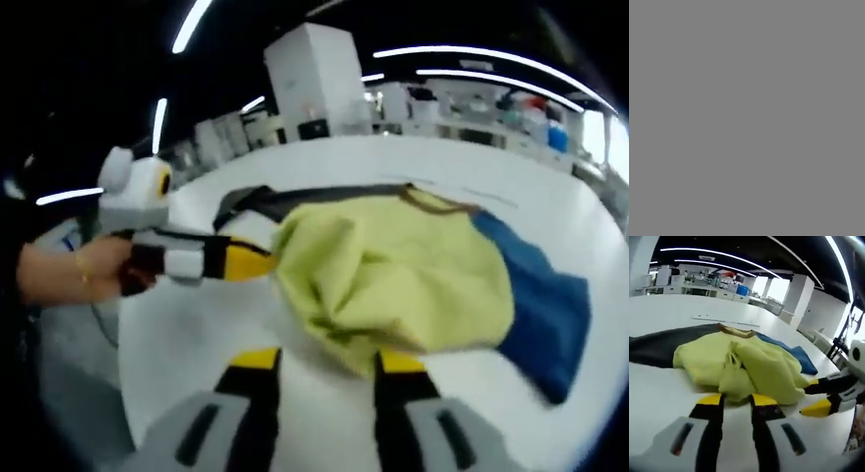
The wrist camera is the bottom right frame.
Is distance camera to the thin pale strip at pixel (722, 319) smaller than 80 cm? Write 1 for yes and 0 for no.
1
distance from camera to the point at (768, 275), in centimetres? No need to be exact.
517 cm
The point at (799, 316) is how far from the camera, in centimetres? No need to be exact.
398 cm
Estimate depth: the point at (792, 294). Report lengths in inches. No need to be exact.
144 in
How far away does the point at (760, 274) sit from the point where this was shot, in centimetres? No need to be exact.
558 cm
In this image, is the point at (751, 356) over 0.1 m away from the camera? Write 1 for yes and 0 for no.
1
